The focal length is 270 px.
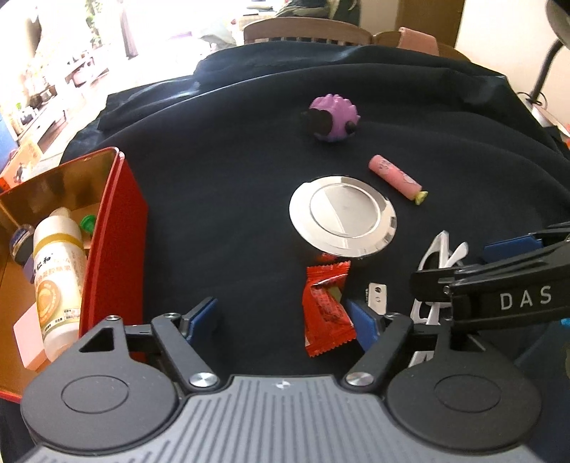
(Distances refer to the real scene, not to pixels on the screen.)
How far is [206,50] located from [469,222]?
117.56 inches

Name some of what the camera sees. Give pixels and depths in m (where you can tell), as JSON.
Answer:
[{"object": "round mirror-finished metal lid", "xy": [342, 217]}, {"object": "yellow-green cap", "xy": [421, 197], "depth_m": 0.209}, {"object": "dark cloth-covered desk", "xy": [221, 213], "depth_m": 0.211}, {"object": "red crinkled foil snack packet", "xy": [327, 309], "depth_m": 0.144}, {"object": "yellow label", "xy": [56, 281], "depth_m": 0.114}]

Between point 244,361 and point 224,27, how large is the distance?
2.638 metres

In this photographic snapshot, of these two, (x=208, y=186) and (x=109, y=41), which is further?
(x=109, y=41)

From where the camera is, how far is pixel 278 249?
191mm

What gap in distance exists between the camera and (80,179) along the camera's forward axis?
181mm

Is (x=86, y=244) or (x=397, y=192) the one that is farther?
(x=397, y=192)

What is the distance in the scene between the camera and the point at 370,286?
16.8 centimetres

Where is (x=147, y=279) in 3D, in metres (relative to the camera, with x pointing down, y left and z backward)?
(0.031, 0.099, -0.177)

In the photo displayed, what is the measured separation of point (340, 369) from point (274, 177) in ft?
0.540

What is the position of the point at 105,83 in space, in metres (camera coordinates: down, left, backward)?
(-2.128, 2.430, -2.625)

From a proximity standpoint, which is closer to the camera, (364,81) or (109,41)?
(364,81)

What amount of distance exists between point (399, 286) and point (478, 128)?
0.301 meters

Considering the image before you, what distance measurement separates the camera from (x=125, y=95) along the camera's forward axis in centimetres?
35.1

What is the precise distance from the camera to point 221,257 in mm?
188

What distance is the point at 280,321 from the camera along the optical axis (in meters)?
0.161

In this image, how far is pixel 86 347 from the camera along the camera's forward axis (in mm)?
64

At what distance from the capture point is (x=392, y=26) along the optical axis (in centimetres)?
147.7
